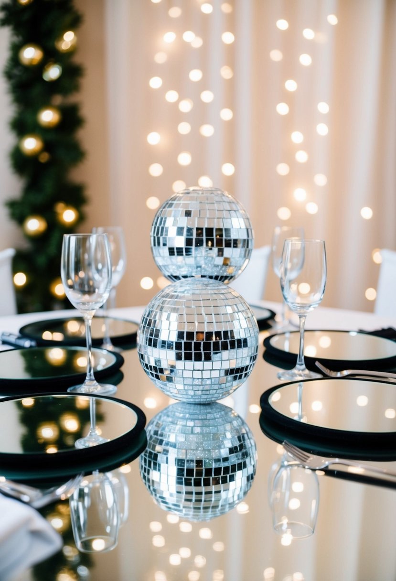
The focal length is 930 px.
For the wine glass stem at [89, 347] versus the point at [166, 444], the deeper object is the wine glass stem at [89, 347].
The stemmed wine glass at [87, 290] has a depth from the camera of 126 cm.
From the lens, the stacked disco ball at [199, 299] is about 117 cm away.
